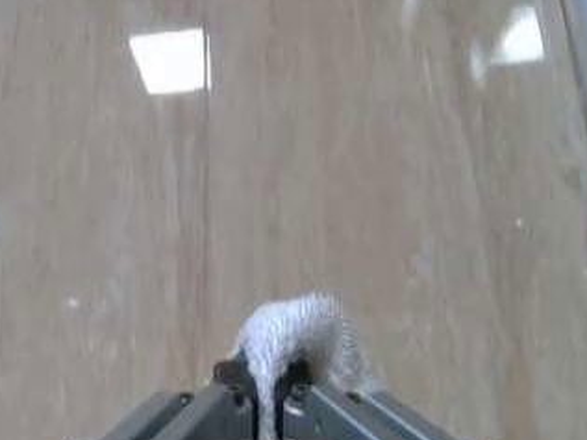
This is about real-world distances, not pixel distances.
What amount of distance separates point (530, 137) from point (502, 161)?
0.076 ft

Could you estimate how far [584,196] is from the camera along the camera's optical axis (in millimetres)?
398

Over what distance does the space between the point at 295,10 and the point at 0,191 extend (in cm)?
23.2

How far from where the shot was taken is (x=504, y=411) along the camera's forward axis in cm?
36.6

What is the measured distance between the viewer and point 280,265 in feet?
1.277

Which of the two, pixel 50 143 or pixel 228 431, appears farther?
pixel 50 143

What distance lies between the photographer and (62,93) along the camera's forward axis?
42.0 cm

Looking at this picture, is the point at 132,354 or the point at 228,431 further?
the point at 132,354

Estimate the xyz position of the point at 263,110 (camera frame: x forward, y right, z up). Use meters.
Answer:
(0.418, -0.021, 0.059)

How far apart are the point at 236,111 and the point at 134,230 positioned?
0.093 m

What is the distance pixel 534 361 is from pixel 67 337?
0.285m

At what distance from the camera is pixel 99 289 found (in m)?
0.384

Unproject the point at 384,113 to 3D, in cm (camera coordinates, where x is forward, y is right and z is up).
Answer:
(41.6, 6.1, 5.5)

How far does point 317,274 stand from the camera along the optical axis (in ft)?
1.273

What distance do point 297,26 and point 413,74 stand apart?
8.6 centimetres

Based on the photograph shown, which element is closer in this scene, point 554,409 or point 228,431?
point 228,431

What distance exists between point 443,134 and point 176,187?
0.180 metres

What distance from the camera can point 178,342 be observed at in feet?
1.235

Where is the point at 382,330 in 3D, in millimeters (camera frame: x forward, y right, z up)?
(379, 54, -49)

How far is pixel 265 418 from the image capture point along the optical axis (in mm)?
190

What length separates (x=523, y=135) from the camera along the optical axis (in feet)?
1.344
